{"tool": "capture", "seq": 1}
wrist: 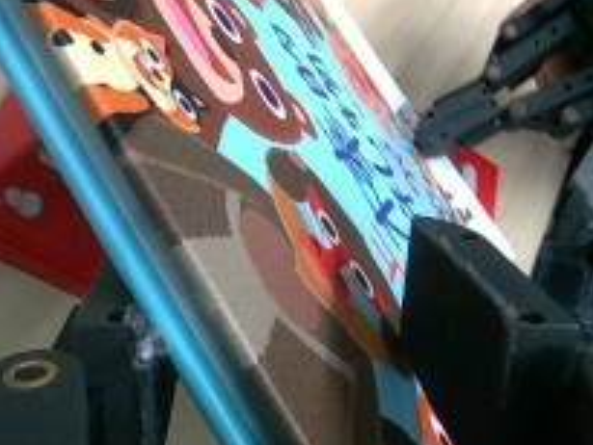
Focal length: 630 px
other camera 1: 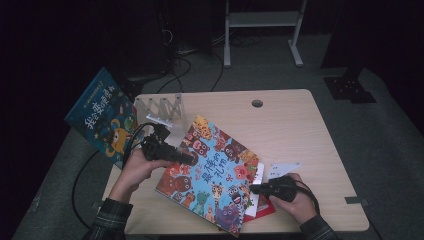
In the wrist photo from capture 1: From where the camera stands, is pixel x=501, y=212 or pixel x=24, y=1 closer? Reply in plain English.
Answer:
Pixel x=24, y=1 sits closer.
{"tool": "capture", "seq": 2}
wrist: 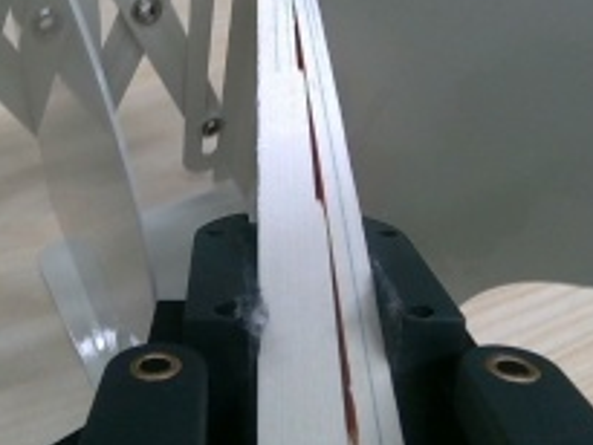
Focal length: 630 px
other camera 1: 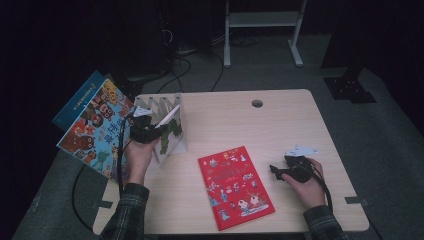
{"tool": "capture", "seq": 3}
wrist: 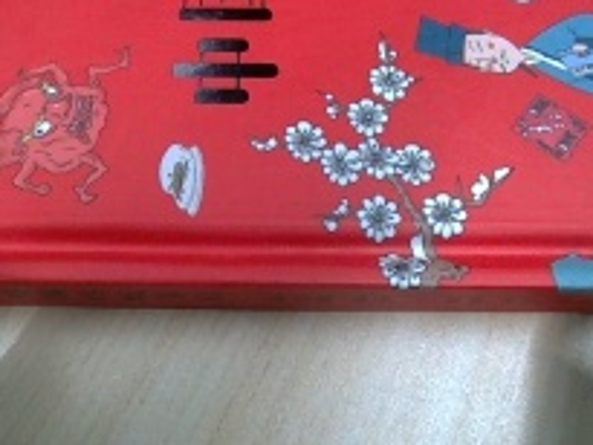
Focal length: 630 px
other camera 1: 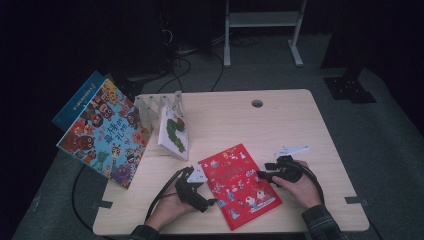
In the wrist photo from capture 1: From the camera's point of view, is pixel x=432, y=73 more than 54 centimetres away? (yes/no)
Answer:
No.
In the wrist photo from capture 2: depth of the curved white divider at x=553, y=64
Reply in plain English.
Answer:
I'd estimate 12.1 centimetres.
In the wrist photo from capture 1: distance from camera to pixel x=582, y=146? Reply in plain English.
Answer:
Looks like 48.9 centimetres.
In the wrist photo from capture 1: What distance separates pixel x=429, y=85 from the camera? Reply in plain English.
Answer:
Approximately 38.5 centimetres.
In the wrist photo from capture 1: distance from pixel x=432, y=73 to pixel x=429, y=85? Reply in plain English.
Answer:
I'd say 1.0 centimetres.
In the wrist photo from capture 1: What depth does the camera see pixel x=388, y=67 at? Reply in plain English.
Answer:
Approximately 36.9 centimetres.
